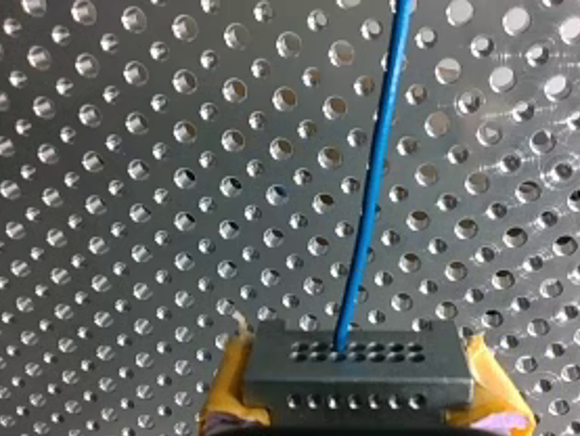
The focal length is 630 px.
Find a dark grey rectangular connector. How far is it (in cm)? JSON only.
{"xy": [390, 382], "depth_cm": 11.1}
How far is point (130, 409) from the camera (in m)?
0.33
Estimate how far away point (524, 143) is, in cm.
24.1
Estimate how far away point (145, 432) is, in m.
0.34
